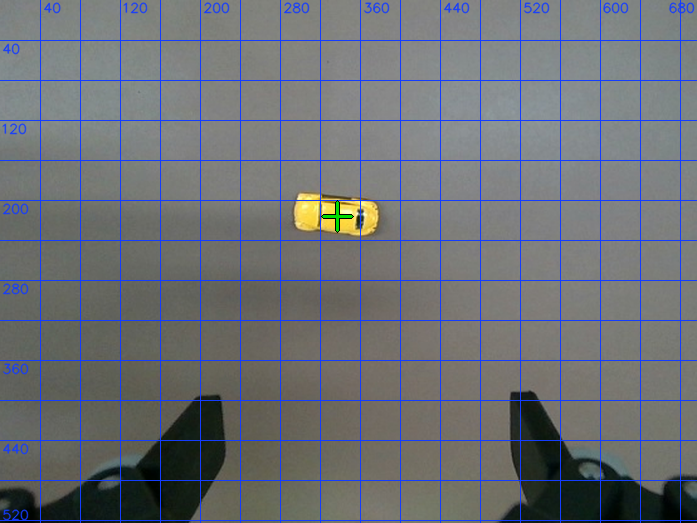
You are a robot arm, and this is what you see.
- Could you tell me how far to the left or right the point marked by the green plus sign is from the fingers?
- 0.058 m to the left.
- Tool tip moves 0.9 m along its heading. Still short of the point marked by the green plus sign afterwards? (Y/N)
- N.
